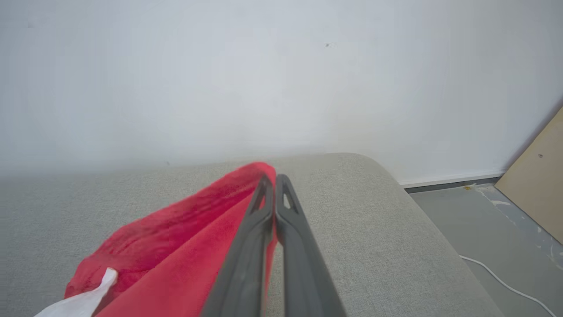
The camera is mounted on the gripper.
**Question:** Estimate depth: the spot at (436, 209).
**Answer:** About 32.0 inches.

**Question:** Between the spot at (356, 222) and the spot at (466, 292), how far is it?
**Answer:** About 6.6 inches.

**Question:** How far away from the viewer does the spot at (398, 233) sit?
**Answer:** About 13.3 inches.

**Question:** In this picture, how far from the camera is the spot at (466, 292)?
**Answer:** About 11.1 inches.

